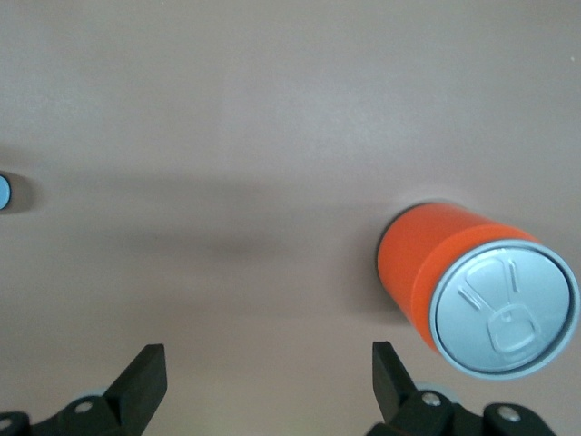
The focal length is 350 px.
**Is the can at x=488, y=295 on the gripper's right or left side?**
right

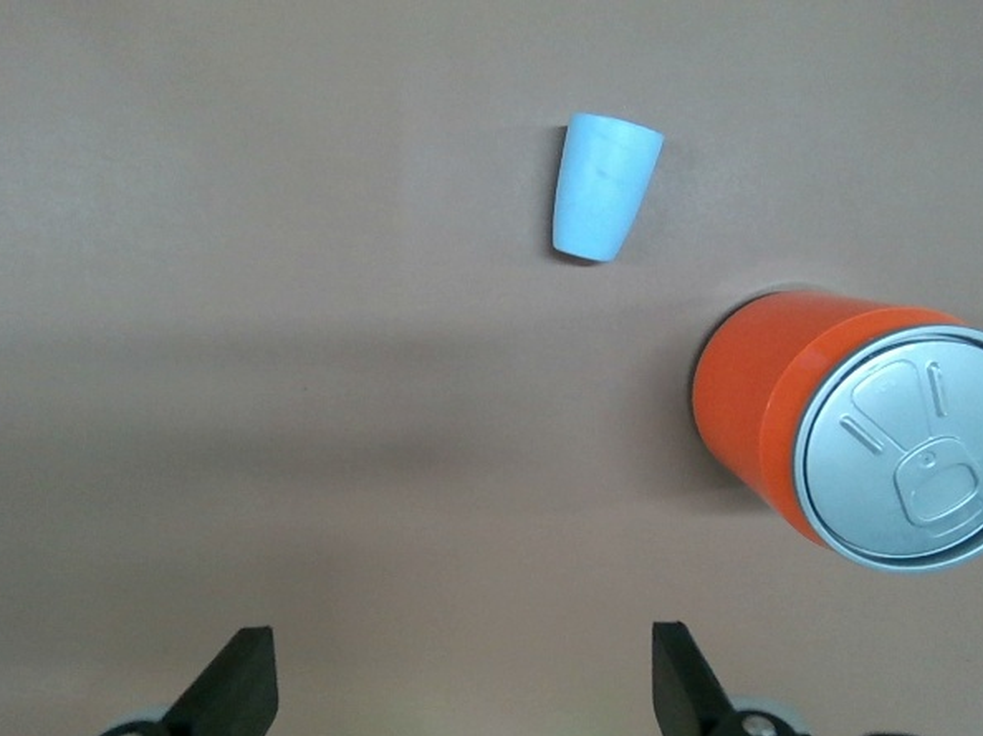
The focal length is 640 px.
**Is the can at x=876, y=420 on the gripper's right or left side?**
right

